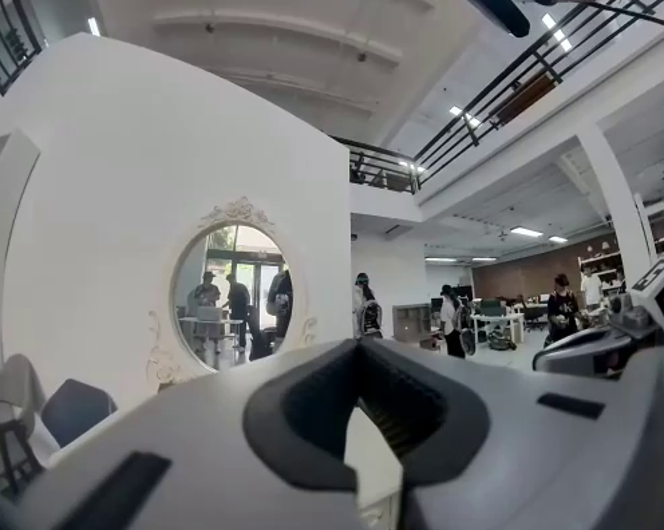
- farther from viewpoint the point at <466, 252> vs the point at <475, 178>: the point at <466, 252>
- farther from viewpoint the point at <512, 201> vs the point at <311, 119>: the point at <311, 119>
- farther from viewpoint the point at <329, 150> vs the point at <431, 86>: the point at <431, 86>
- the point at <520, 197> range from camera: 2.36 meters
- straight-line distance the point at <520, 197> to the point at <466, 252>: 2.68 meters
